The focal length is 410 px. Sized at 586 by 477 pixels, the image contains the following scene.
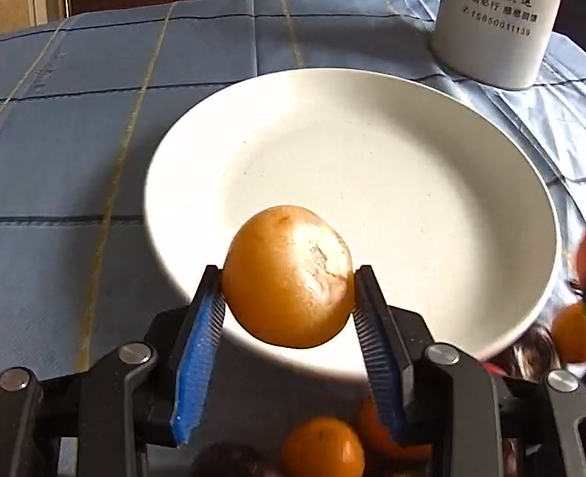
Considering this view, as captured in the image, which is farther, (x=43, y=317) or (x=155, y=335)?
(x=43, y=317)

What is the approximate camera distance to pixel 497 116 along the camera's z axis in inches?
13.90

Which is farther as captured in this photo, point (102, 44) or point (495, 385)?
point (102, 44)

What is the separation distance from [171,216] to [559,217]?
28.1cm

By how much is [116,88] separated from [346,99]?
0.728 feet

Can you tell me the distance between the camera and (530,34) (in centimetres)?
33.9

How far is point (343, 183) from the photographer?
0.277 meters

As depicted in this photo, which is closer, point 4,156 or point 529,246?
point 529,246

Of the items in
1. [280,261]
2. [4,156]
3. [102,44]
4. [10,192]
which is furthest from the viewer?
[102,44]

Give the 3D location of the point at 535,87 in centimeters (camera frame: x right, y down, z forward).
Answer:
(29.8, -17.2, 40.8)

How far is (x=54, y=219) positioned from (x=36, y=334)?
88mm

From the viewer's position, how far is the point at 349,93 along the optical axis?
32.0cm

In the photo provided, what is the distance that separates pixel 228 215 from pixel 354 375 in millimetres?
133

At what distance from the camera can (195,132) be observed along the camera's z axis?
266 millimetres

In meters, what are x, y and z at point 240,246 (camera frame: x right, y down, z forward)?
(-0.014, 0.002, 0.111)

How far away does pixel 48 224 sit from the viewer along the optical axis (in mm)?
244

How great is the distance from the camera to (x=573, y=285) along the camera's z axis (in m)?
0.233

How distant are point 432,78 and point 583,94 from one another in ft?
0.720

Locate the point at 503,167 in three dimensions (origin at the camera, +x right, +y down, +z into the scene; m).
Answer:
(0.156, -0.048, 0.269)

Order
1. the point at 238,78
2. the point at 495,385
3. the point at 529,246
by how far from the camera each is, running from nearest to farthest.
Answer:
the point at 495,385 → the point at 529,246 → the point at 238,78

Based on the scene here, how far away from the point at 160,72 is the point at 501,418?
0.404 metres

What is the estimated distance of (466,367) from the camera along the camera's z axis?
7.7cm

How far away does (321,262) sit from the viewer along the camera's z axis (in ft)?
0.366
